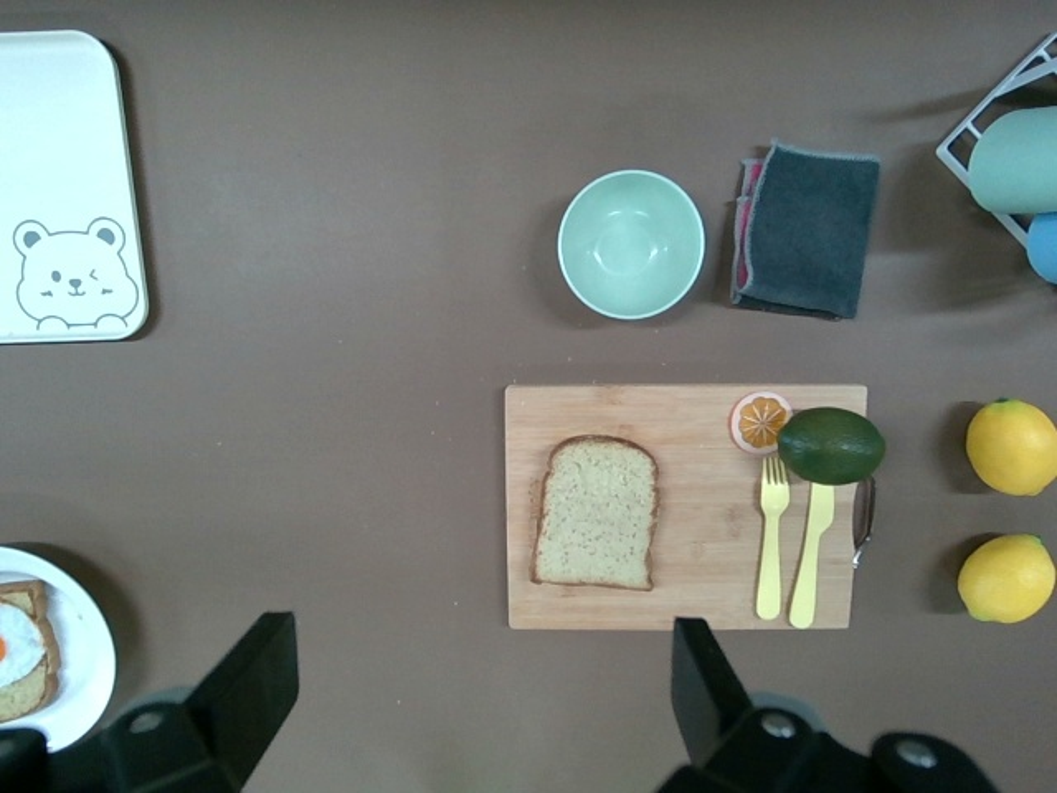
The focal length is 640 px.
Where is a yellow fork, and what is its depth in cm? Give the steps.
Position in the image: (772, 483)
Edge pixels: (770, 618), (775, 457)
Size in the image = √((775 - 770)² + (618 - 457)²) = 161 px
Physical size ≈ 15.8 cm
Distance = focal length × physical size / size in the image = 640 × 15.8 / 161 = 62.8 cm
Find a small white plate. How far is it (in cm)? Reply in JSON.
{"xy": [68, 717], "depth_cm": 63.7}
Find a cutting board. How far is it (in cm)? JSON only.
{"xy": [706, 541], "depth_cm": 60.2}
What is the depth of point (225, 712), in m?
0.115
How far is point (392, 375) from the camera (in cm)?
60.1
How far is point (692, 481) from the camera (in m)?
0.593
